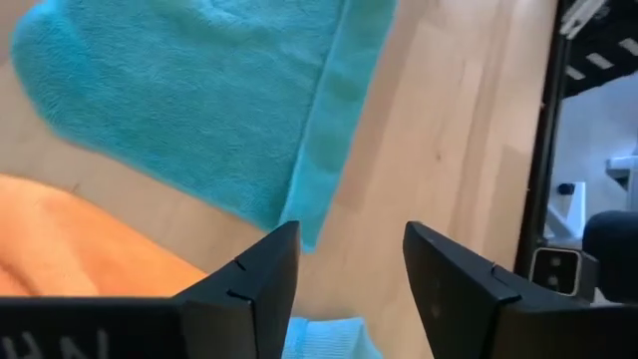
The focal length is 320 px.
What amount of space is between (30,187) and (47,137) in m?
0.037

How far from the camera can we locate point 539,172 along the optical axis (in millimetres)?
368

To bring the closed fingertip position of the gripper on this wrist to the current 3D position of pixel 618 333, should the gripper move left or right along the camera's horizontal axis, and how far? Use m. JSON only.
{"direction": "right", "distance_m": 0.023}

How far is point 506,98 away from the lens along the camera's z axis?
0.373 m

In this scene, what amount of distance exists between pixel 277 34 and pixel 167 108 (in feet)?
0.381

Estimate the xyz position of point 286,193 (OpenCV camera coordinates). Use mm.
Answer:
(-29, 10, 268)

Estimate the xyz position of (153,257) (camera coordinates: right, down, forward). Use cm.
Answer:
(-11.8, 5.3, 22.4)

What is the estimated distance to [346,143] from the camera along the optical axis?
0.967 ft

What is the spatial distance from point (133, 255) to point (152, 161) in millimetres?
69

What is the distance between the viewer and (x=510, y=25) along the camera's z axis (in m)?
0.394

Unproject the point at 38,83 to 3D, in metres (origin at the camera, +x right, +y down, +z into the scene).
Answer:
(-0.198, -0.069, 0.223)

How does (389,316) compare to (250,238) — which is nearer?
(250,238)

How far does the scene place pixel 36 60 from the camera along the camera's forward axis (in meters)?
0.225

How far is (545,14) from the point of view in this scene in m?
0.419

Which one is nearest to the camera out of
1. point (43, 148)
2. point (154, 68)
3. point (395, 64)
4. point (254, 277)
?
point (254, 277)

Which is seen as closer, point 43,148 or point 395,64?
point 43,148

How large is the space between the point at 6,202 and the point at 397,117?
30.6cm

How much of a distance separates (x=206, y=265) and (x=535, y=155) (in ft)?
1.235

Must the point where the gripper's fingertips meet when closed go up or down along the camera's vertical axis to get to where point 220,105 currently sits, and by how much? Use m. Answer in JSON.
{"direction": "up", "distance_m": 0.082}

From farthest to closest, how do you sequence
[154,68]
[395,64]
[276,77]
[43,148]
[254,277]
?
[395,64] > [276,77] > [154,68] > [43,148] > [254,277]

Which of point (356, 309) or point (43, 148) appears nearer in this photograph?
point (43, 148)

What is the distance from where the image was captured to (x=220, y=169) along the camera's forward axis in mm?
254

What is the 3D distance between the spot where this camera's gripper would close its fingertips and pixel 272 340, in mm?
47

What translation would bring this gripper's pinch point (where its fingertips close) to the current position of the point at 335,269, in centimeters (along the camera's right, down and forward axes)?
(0.2, 5.5, 16.4)

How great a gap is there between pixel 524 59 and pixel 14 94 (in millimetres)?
501

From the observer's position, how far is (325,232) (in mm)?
276

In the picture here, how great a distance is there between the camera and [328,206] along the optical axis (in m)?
0.279
